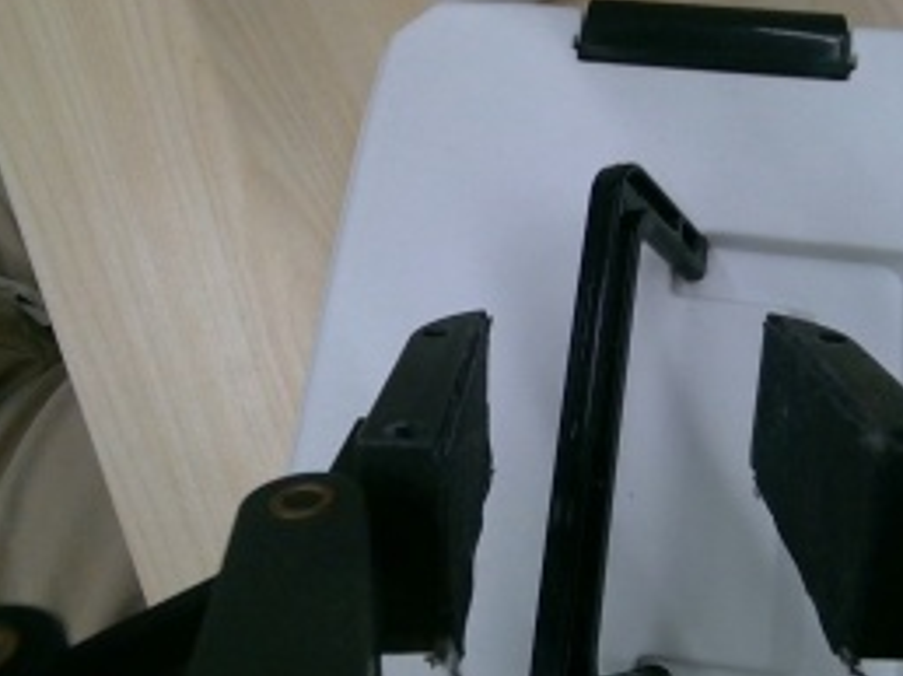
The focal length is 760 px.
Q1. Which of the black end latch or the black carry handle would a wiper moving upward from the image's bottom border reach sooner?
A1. the black carry handle

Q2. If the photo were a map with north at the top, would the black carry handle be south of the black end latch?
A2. yes

